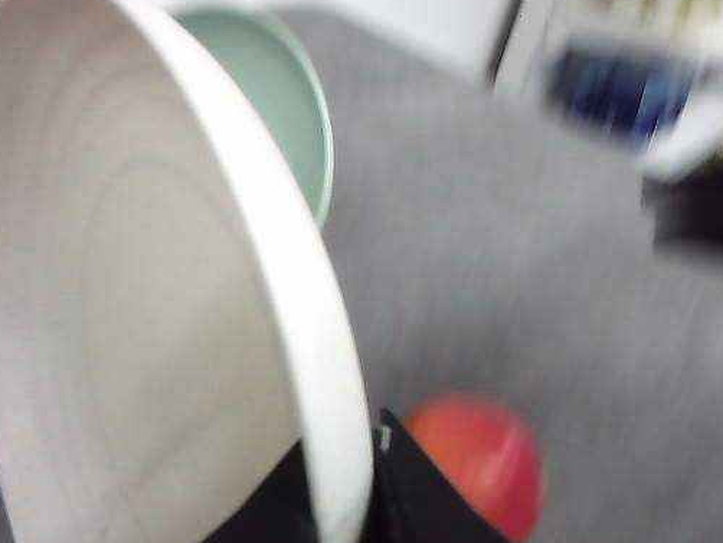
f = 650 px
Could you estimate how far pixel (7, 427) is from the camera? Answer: 23.0 cm
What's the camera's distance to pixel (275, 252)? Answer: 8.6 cm
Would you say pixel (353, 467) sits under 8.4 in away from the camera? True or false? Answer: true
